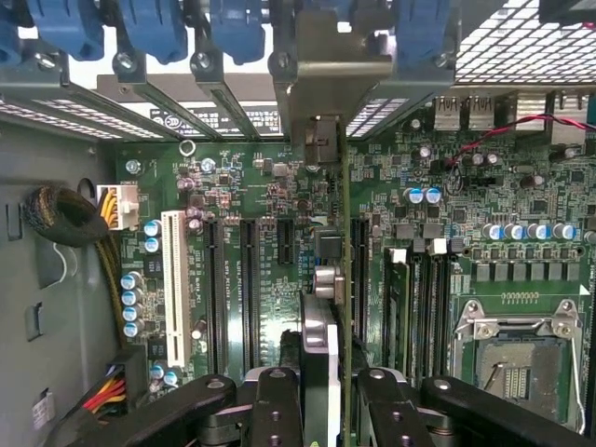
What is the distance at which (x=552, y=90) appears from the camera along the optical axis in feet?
0.563

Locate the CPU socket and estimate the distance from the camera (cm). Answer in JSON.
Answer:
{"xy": [521, 345], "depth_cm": 21.3}

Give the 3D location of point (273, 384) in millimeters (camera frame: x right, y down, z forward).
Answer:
(-6, 42, 98)

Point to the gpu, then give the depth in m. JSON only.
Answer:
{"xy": [317, 336], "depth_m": 0.121}

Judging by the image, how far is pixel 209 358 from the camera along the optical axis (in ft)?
0.695

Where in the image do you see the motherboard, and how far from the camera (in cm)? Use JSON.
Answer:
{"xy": [280, 185], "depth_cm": 20.5}

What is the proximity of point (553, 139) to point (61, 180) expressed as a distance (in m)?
0.234

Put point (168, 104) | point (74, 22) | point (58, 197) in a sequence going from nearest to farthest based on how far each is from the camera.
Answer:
1. point (74, 22)
2. point (168, 104)
3. point (58, 197)

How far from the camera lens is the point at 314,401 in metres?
0.115

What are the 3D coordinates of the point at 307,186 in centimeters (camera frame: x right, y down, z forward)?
(0.6, -2.3, 20.6)

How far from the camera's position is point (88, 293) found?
0.189 metres

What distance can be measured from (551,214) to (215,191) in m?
0.192

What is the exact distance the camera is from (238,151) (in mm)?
203

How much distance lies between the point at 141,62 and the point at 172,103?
28mm

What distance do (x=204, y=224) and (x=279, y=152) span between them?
0.189 ft

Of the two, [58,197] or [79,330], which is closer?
[58,197]

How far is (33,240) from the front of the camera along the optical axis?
0.151 m

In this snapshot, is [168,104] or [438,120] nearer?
[168,104]

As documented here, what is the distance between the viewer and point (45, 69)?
0.308ft

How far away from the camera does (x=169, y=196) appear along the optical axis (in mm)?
205
